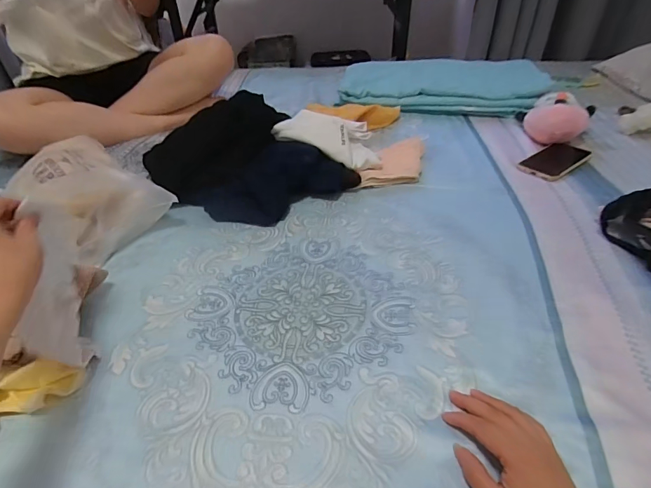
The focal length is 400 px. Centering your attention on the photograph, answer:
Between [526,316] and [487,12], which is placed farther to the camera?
[487,12]

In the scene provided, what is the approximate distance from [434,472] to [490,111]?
0.808 metres

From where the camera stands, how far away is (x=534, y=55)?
1.269 metres

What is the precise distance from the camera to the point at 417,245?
60.4 cm

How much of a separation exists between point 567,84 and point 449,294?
0.900 m

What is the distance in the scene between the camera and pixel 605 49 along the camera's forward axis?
129.8 cm

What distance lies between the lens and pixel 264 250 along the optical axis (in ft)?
1.983

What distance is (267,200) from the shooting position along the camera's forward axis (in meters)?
0.670

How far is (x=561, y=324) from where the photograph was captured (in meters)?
0.501

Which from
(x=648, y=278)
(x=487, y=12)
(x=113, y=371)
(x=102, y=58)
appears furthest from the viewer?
(x=487, y=12)

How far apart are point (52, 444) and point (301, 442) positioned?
251 mm

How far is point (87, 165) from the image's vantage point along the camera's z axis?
0.640 m

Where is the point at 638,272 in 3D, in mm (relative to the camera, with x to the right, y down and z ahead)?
(423, 38, 557)

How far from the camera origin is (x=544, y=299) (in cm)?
52.8

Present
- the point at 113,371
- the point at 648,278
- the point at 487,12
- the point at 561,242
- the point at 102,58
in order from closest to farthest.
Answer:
the point at 113,371, the point at 648,278, the point at 561,242, the point at 102,58, the point at 487,12

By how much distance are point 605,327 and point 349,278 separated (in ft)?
1.025

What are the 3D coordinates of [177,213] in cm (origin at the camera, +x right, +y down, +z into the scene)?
(-25.4, -5.2, 68.1)

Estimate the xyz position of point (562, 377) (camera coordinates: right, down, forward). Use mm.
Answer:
(258, 145, 446)

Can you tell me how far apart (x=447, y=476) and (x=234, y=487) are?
0.195 metres

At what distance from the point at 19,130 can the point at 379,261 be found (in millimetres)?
817

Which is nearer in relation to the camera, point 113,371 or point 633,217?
point 113,371

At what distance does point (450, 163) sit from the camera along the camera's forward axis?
30.16 inches

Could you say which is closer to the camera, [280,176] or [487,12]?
[280,176]
